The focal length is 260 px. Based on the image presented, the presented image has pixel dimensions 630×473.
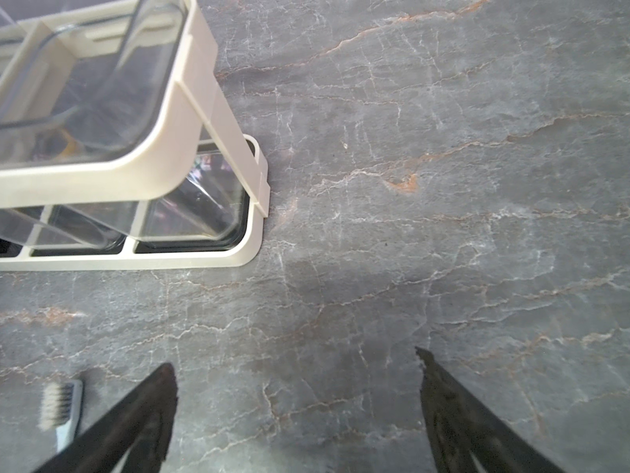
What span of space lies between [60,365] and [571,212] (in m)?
0.307

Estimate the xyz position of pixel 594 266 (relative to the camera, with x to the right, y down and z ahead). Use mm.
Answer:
(139, 14, 143)

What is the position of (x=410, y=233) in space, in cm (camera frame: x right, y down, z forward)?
(5.5, -0.2, 15.9)

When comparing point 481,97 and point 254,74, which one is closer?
point 481,97

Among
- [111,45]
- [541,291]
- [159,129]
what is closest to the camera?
[159,129]

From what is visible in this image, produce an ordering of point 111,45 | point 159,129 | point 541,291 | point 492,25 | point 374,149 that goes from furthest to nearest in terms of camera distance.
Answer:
point 492,25, point 374,149, point 541,291, point 111,45, point 159,129

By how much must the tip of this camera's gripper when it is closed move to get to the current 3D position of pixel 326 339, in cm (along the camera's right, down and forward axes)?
(1.2, 0.3, 4.7)

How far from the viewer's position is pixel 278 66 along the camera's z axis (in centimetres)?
22.1

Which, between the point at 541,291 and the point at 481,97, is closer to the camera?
the point at 541,291

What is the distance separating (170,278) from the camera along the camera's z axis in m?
0.164

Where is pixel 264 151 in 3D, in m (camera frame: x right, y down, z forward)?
(-0.038, -0.058, 0.191)

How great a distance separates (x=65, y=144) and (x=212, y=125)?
47 millimetres

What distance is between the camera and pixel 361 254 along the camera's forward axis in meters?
0.157

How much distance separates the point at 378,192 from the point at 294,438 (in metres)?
0.133

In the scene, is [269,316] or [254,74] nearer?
[269,316]

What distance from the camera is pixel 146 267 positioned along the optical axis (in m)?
0.161

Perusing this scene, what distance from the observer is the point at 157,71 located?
0.272 feet

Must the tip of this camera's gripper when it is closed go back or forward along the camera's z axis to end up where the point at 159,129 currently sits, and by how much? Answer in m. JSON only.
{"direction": "back", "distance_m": 0.022}

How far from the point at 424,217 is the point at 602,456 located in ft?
0.380

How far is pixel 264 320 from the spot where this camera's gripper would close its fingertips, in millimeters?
59

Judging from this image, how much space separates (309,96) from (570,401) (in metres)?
0.220

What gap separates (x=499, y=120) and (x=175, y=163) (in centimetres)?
19.6

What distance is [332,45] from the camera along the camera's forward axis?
22.3cm

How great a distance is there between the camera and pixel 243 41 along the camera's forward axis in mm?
239

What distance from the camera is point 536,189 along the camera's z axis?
160 mm

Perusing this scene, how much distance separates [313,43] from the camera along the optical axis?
0.742 ft

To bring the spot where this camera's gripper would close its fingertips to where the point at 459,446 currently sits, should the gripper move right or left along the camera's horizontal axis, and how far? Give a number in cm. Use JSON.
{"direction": "right", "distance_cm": 5.0}
